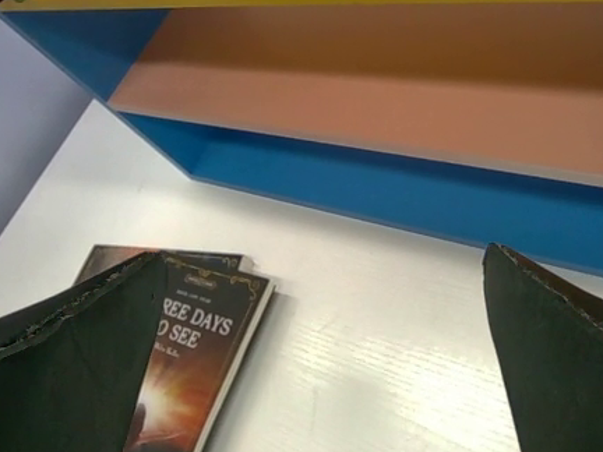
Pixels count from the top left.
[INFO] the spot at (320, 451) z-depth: 42.6 cm.
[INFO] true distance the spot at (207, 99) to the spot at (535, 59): 26.0 cm.
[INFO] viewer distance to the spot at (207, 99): 45.8 cm.
